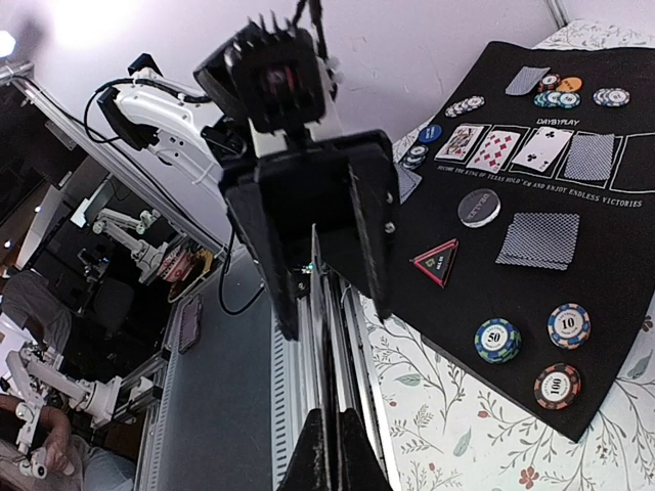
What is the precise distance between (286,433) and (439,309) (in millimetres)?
256

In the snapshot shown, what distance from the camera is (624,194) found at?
28.6 cm

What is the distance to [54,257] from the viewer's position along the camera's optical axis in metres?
3.146

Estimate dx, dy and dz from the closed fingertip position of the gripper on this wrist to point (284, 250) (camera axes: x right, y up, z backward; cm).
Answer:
(-2.9, 4.8, -11.8)

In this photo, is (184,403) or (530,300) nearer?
(530,300)

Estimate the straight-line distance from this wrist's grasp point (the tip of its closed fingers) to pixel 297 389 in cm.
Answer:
39.3

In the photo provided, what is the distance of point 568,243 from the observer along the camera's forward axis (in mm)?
313

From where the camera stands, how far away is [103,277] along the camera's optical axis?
3.045 meters

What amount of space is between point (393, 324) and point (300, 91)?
337mm

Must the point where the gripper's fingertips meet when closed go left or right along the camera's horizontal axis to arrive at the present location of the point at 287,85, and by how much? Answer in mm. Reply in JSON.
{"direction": "left", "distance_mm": 19}

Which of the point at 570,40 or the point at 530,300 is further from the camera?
the point at 570,40

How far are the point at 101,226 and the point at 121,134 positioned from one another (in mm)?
999

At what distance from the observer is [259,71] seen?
0.130 meters

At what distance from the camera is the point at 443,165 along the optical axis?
1.772ft

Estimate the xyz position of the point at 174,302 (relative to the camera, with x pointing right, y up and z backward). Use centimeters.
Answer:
(-47.1, -17.9, -98.2)

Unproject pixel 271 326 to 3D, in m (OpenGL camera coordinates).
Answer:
(-0.099, -0.143, -0.582)

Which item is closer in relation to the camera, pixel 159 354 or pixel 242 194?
pixel 242 194

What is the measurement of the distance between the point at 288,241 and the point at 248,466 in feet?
1.264

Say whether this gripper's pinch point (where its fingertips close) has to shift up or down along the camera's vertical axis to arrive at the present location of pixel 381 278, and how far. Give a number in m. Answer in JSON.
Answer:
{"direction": "up", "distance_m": 0.037}

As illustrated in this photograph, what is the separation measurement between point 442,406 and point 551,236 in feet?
0.712

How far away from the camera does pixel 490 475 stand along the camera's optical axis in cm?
23.6

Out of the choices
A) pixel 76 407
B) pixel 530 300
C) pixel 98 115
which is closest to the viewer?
pixel 530 300

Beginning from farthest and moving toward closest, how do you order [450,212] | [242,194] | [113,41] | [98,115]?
[98,115] > [113,41] > [450,212] > [242,194]

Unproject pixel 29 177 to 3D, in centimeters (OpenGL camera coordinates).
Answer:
(-539.4, 118.8, -456.9)

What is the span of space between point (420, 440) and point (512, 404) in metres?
0.098

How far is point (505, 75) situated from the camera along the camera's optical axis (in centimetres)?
56.4

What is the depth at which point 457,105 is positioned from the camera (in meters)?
0.602
